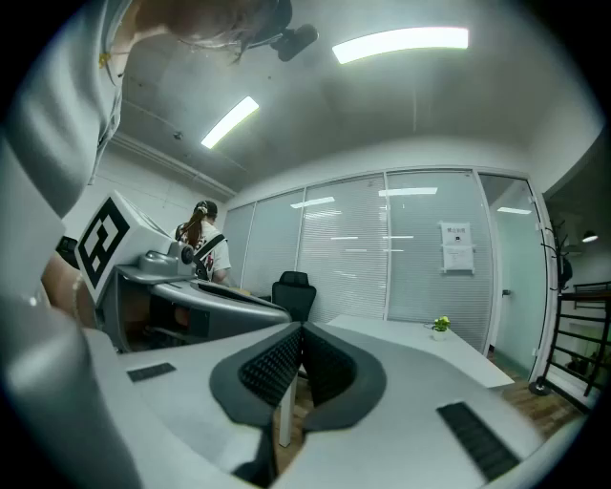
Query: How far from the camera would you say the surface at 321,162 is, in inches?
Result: 76.8 in
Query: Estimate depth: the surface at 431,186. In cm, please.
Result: 117.8 cm
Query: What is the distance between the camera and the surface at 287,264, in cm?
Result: 184.9 cm
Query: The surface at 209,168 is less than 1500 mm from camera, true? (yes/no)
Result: no
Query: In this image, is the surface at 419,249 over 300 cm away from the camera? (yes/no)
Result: no
